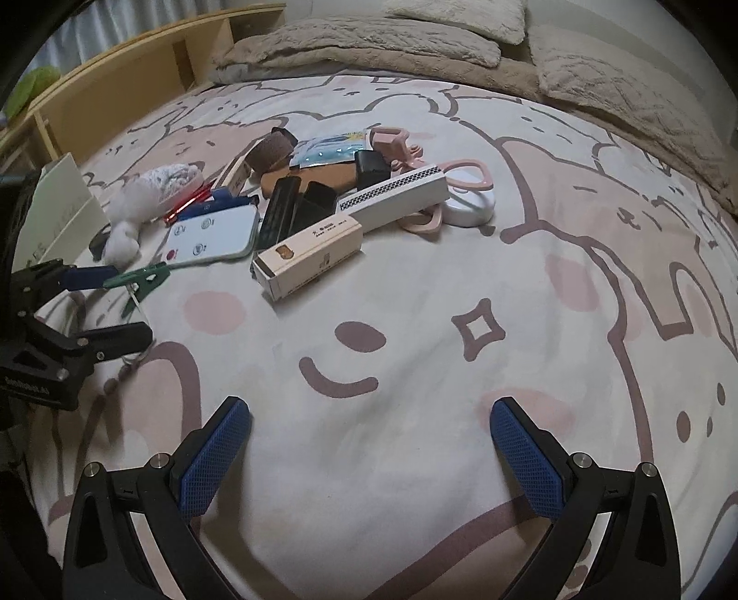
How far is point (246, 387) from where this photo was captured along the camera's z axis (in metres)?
0.12

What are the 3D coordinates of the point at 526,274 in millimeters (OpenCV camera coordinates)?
(92, -26, 150)

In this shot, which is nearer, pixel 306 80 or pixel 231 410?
pixel 231 410

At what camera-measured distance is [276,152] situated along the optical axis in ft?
0.69

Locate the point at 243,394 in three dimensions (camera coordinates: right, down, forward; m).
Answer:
(-0.057, 0.035, 0.116)

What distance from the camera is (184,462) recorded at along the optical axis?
63mm

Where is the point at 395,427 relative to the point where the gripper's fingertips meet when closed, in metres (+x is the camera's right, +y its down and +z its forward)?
(0.009, 0.007, -0.023)

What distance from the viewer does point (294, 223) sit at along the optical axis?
0.547 ft

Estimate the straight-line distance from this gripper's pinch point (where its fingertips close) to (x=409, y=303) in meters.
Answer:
0.05

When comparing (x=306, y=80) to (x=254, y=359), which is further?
(x=306, y=80)

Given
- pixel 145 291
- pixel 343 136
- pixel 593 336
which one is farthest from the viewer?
pixel 343 136

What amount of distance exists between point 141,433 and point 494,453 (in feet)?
0.55

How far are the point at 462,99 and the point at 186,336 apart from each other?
50.3 centimetres

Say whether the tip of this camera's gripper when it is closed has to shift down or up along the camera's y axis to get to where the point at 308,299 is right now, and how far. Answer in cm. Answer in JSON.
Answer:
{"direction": "up", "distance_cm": 4.6}

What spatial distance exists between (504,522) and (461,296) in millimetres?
110

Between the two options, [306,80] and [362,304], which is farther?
[306,80]

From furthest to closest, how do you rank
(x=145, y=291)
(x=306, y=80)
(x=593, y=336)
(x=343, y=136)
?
(x=306, y=80) > (x=343, y=136) > (x=145, y=291) > (x=593, y=336)

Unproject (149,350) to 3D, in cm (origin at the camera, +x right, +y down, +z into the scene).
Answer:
(-13.2, 2.0, 13.1)

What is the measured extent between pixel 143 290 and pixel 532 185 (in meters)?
0.33

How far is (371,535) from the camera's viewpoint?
0.271 feet

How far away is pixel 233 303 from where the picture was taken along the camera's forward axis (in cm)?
14.6

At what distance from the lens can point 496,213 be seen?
0.18 metres

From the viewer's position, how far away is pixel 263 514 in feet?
0.28

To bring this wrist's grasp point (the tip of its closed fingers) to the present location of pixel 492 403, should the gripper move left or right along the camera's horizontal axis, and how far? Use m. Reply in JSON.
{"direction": "right", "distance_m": 0.051}

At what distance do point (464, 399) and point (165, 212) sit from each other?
11.63 inches

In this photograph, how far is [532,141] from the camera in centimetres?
26.6
